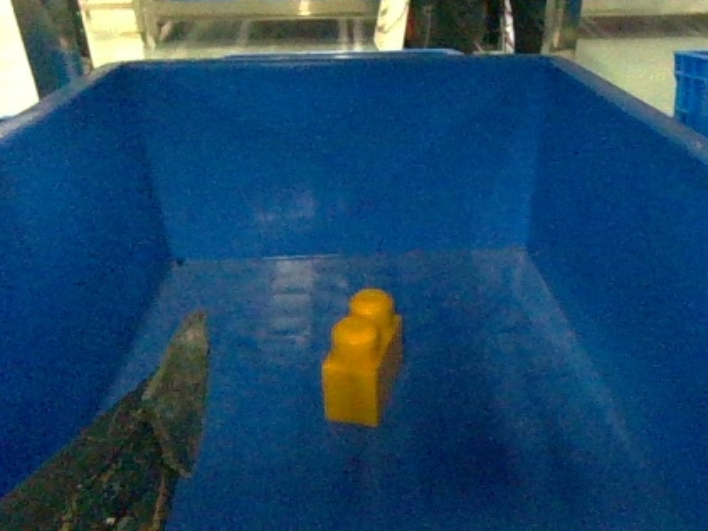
Input: Tell me whether the jaws would still fall short of the yellow block once pushed 400mm along their axis.
Output: no
Input: how far left or right do the fingers have to go to be in line with the yellow block
Output: 39mm left, more or less.
